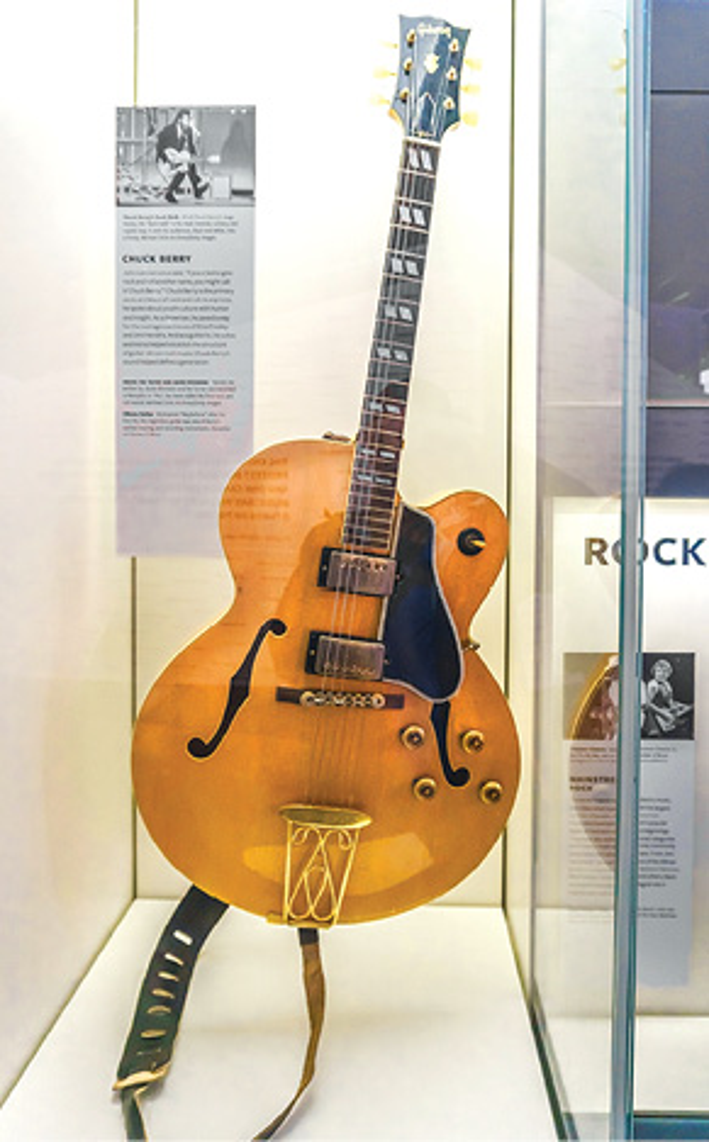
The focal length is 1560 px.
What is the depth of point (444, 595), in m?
1.719
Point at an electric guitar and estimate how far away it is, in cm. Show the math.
Position in the image: (347, 639)
Endpoints: (296, 924), (442, 25)
Apparent size = √((442 - 296)² + (924 - 25)²) = 911 px
Actual size ≈ 99.9 cm
Depth = focal length · actual size / apparent size = 1560 · 99.9 / 911 = 171.1 cm
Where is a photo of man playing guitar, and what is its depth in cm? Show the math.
Position in the image: (181, 157)
Endpoints: (176, 200), (179, 110)
Apparent size = √((179 - 176)² + (200 - 110)²) = 90 px
Actual size ≈ 10.0 cm
Depth = focal length · actual size / apparent size = 1560 · 10.0 / 90 = 173.3 cm
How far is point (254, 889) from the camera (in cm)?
172.6
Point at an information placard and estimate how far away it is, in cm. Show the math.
Position in the image: (181, 322)
Endpoints: (171, 551), (191, 108)
Apparent size = √((191 - 171)² + (551 - 108)²) = 443 px
Actual size ≈ 49.6 cm
Depth = focal length · actual size / apparent size = 1560 · 49.6 / 443 = 174.7 cm
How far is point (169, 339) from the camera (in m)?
1.744
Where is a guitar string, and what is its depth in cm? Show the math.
Position in the image: (361, 463)
Endpoints: (339, 799), (442, 69)
Apparent size = √((442 - 339)² + (799 - 69)²) = 737 px
Actual size ≈ 80.3 cm
Depth = focal length · actual size / apparent size = 1560 · 80.3 / 737 = 170.0 cm
